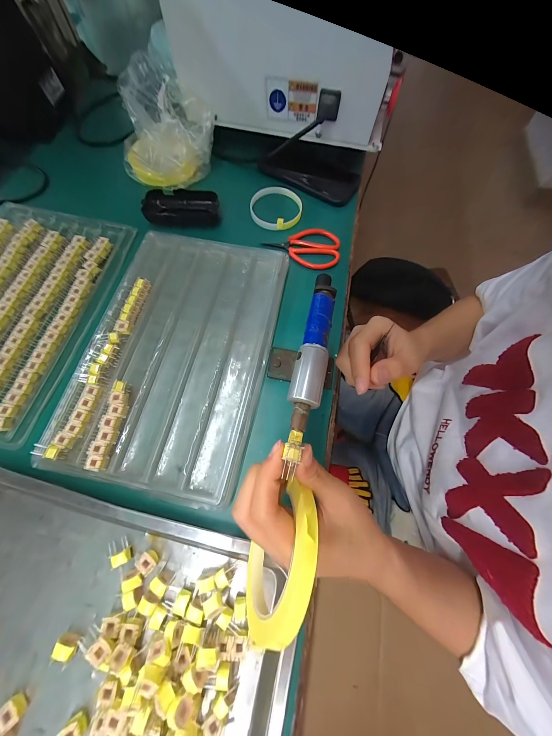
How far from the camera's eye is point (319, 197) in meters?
0.415

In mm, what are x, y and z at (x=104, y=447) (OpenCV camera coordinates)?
(-175, 81, 261)

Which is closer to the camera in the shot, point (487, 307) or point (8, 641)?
point (8, 641)

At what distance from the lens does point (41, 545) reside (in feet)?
0.829

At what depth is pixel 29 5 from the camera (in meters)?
0.423

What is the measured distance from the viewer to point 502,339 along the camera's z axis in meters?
0.299

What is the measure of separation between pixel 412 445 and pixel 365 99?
0.517 meters

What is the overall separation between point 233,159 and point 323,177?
0.162m

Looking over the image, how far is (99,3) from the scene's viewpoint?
71.7 cm

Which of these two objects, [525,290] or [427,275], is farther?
[427,275]

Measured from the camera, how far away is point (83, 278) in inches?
13.32

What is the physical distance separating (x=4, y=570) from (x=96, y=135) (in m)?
0.639

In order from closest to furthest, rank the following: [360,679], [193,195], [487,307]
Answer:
[487,307], [193,195], [360,679]

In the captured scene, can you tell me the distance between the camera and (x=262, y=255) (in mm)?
361

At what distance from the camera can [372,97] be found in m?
0.384

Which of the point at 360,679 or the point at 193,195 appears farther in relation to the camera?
the point at 360,679

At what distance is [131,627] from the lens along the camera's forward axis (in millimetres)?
224

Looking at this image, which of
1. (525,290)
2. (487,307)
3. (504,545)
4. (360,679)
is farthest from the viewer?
(360,679)

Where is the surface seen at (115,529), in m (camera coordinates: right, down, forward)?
(-0.162, 0.162, 0.256)

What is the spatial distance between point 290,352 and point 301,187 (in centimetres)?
28.7

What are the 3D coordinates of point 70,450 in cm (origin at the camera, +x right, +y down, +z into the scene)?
(-21.4, 8.5, 26.5)

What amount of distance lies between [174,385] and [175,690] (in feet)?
0.840

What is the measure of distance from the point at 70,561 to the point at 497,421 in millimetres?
454
